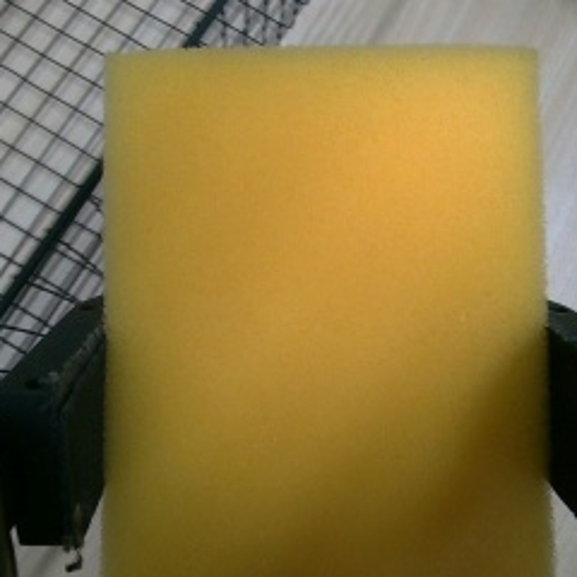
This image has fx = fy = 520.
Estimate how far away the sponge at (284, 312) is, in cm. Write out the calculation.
Physical span: about 6.7 cm
Edges: (106, 312), (544, 312)
Span in the image = 544 - 106 = 438 px
Distance from the camera = focal length * physical span / span in the image = 520 * 6.7 / 438 = 8.0 cm
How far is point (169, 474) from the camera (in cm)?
7.8
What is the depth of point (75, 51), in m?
0.216
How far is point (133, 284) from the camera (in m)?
0.078
